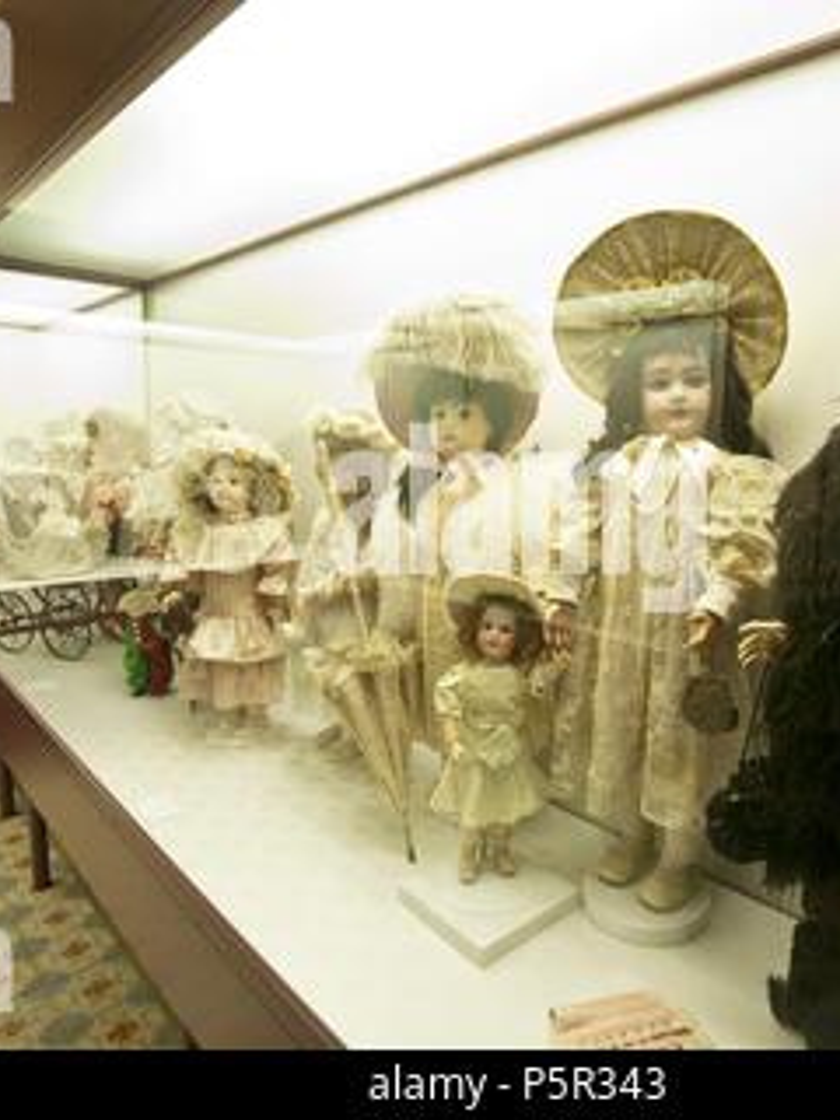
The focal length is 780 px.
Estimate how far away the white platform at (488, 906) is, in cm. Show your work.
Edge pixels: (397, 890), (578, 904)
Physical span ≈ 20.6 cm
Span in the image = √((578 - 397)² + (904 - 890)²) = 182 px
Distance = focal length · physical span / span in the image = 780 · 20.6 / 182 = 88.3 cm
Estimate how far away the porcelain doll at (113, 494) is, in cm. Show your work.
Edge pixels: (113, 411), (113, 558)
Physical span ≈ 34.5 cm
Span in the image = 558 - 411 = 147 px
Distance = focal length · physical span / span in the image = 780 · 34.5 / 147 = 183.1 cm
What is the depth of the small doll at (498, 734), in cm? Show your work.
Edge pixels: (492, 589), (485, 873)
Physical span ≈ 34.0 cm
Span in the image = √((492 - 485)² + (873 - 589)²) = 284 px
Distance = focal length · physical span / span in the image = 780 · 34.0 / 284 = 93.4 cm
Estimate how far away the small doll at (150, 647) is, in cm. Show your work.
Edge pixels: (146, 585), (146, 696)
Physical span ≈ 24.2 cm
Span in the image = 696 - 585 = 111 px
Distance = focal length · physical span / span in the image = 780 · 24.2 / 111 = 170.1 cm
